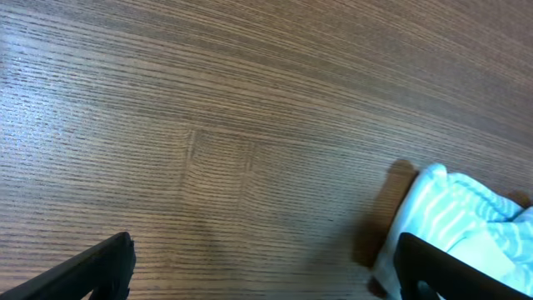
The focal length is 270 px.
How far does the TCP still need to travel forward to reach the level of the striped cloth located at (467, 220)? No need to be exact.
10 centimeters
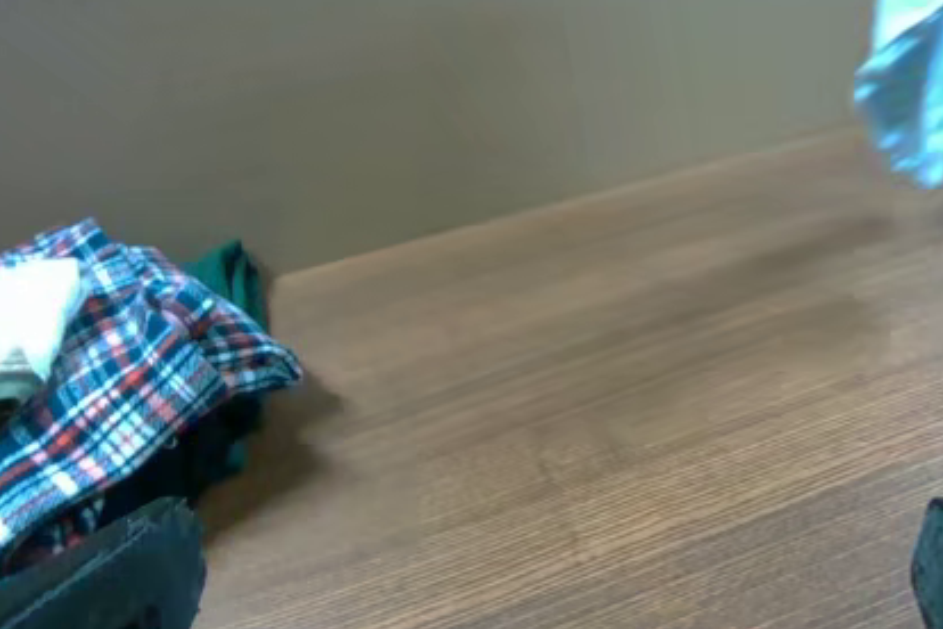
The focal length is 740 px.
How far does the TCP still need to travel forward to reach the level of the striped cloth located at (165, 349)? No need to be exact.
22 centimeters
